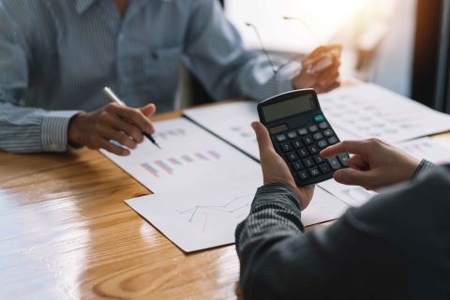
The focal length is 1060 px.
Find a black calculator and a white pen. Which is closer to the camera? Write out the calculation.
Black calculator: pixel (301, 135), depth ≈ 152.2 cm
White pen: pixel (122, 103), depth ≈ 172.1 cm
Depths: 152.2 < 172.1
Closer to the camera: black calculator
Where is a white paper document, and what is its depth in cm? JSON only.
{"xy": [217, 212], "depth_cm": 148.6}
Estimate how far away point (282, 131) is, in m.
1.515
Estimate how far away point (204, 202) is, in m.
1.516
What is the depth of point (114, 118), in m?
1.682
